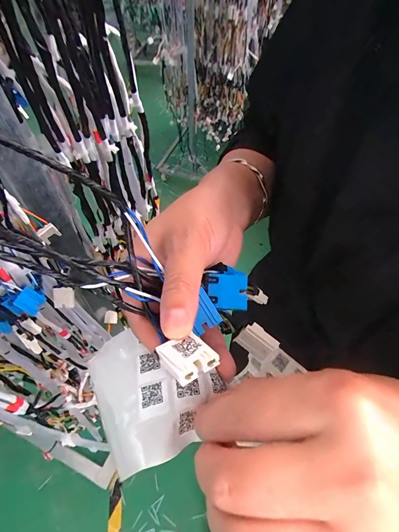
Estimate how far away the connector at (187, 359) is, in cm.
15.3
